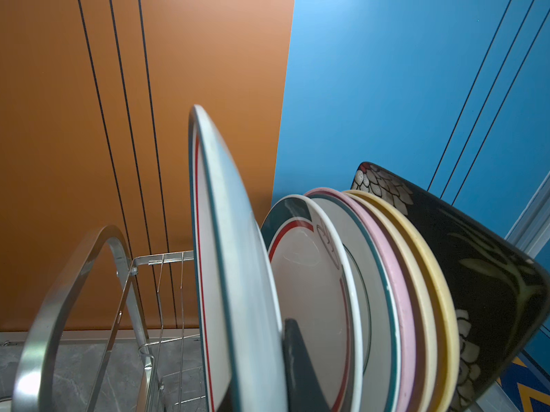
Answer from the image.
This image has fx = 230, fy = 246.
0.06 meters — is the dish rack at column 58, row 303 closer than that to the camera? Format: JSON
Answer: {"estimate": false}
Would you say the point at column 236, row 38 or the point at column 399, row 383 is farther from the camera? Format: JSON
Answer: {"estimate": "point at column 236, row 38"}
Depth-wise, which is further back, the point at column 46, row 280 or the point at column 414, row 385? Format: JSON
Answer: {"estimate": "point at column 46, row 280"}
How far off is the point at column 66, row 102 from whoever took this picture, in m? Round it. Format: JSON
Answer: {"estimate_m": 0.34}
Camera-to-point at column 403, row 91 range, in m? Round it. Format: JSON
Answer: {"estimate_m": 0.38}
Please tell me the depth of the point at column 22, row 118 as seen from the camera. Report lengths in m. Round it. Format: JSON
Answer: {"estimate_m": 0.34}
The dish rack at column 58, row 303 is how far from the point at column 403, row 91, in m? Round it. Format: JSON
Answer: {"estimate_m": 0.48}
